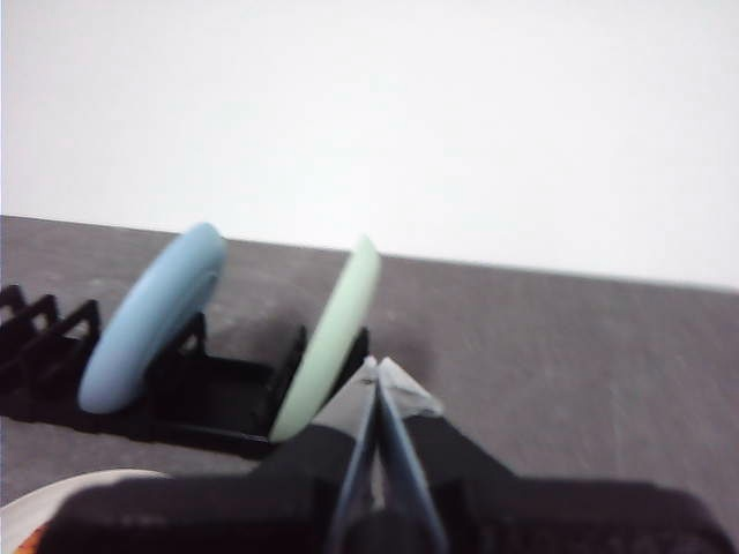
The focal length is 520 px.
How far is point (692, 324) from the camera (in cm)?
69.6
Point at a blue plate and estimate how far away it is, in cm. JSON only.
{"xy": [176, 287], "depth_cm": 41.7}
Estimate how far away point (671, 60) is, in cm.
68.4
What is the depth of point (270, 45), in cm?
76.0
